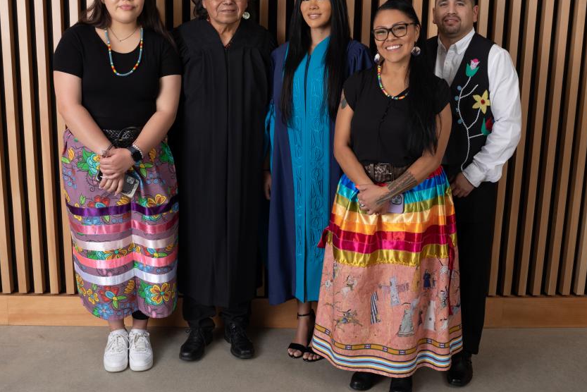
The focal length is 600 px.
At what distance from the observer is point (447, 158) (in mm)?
2561

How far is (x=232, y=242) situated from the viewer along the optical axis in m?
2.85

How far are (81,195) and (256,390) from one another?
1.14 meters

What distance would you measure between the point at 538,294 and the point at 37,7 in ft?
10.0

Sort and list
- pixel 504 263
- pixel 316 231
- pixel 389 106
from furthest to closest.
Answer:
1. pixel 504 263
2. pixel 316 231
3. pixel 389 106

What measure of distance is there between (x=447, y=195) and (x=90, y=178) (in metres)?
1.50

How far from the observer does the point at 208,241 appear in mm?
2872

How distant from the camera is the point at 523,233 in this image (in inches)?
130

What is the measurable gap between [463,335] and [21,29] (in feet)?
8.50

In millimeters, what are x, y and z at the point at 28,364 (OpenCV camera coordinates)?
(-1232, 784, 2833)

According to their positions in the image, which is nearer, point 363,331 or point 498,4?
point 363,331

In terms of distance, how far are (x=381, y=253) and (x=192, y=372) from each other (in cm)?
106

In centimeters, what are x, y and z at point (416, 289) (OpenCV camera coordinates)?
(50, 38, 242)

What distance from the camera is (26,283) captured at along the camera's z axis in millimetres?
3282

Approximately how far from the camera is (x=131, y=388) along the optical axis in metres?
2.64

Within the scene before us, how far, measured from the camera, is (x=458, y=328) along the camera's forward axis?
2608 millimetres

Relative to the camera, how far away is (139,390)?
8.60 ft

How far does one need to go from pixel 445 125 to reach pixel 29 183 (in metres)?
2.12

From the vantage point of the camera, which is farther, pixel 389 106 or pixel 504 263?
pixel 504 263

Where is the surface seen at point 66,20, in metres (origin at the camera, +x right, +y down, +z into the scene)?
(-1.16, -0.89, 3.07)

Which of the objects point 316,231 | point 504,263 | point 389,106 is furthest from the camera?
point 504,263

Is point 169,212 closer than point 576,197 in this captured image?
Yes

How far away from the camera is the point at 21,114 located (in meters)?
3.17
